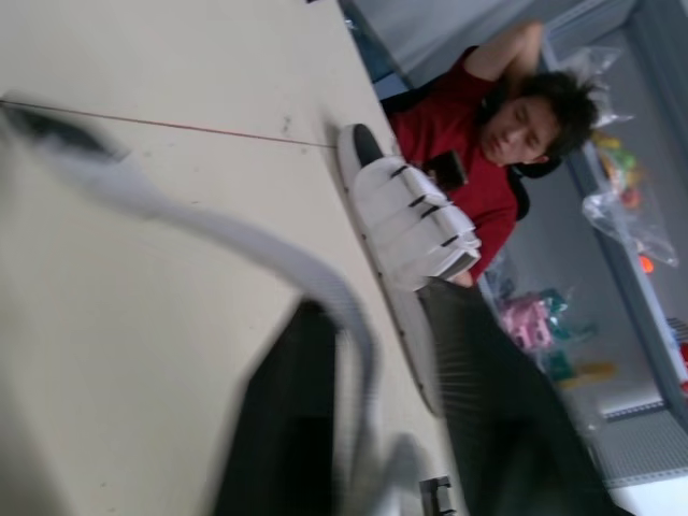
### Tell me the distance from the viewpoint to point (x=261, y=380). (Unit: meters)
0.072 m

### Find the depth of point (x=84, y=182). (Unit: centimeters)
12.9 cm

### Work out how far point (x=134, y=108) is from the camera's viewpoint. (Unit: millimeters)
162 mm

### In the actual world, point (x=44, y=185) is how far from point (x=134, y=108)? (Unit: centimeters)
5.9 cm

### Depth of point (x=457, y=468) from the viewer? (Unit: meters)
0.071 m

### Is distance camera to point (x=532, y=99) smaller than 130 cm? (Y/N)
Y

